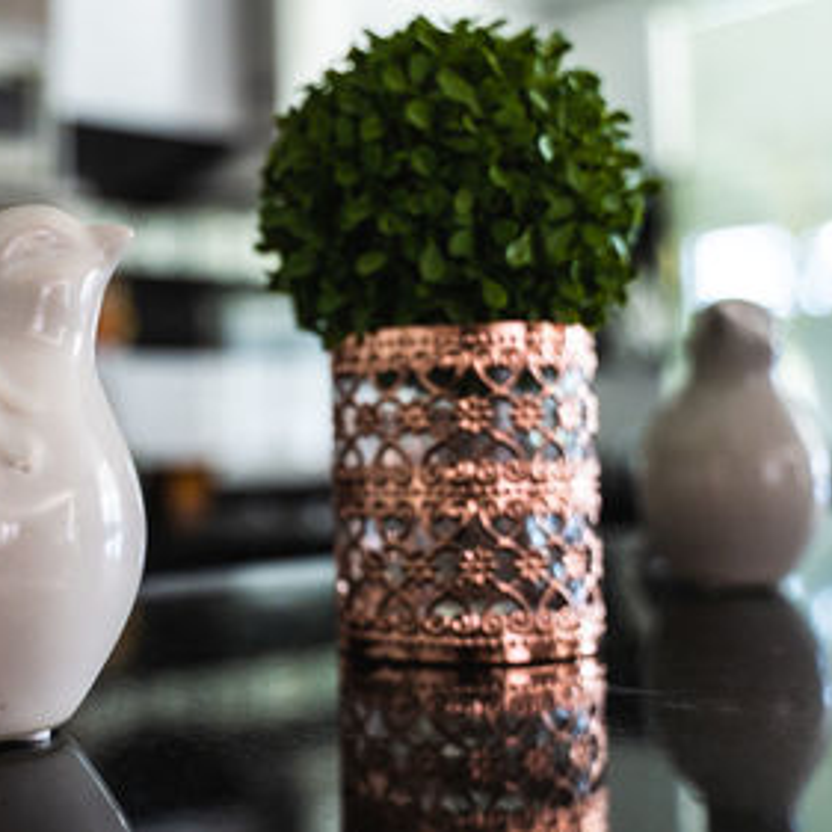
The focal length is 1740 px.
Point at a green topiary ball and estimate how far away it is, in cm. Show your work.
Pixel: (451, 188)
Edges: (262, 202), (641, 167)
Apparent span = √((641 − 262)² + (202 − 167)²) = 381 px
True span ≈ 11.5 cm
Depth = focal length × true span ÷ apparent span = 1740 × 11.5 ÷ 381 = 52.5 cm
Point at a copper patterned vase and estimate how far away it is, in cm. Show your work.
Pixel: (469, 492)
Edges: (463, 327), (472, 661)
Apparent span = √((472 − 463)² + (661 − 327)²) = 334 px
True span ≈ 10.0 cm
Depth = focal length × true span ÷ apparent span = 1740 × 10.0 ÷ 334 = 52.1 cm
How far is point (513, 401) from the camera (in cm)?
51.7
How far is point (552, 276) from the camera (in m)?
0.526
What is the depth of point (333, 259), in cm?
53.9
